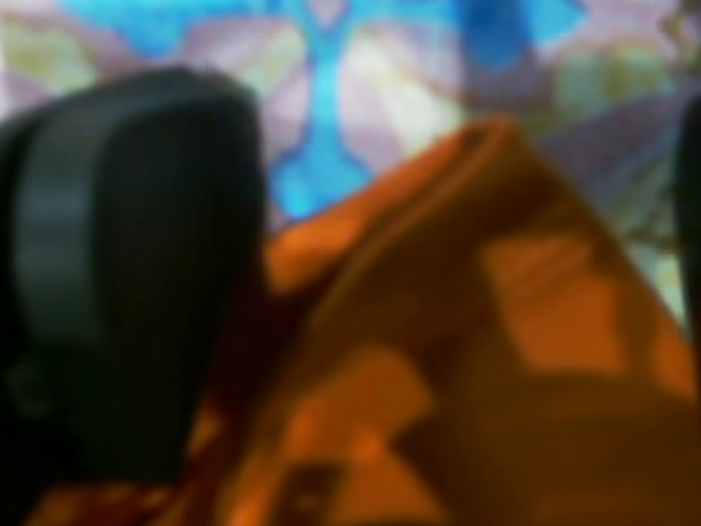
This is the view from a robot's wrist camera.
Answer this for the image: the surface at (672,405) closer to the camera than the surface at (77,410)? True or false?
false
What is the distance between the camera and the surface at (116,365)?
8.6cm
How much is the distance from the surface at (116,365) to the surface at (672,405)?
6.4cm
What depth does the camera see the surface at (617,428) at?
11.2cm
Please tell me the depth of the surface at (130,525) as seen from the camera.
11.6cm
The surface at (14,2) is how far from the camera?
11.0cm
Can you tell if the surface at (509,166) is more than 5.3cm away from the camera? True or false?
true
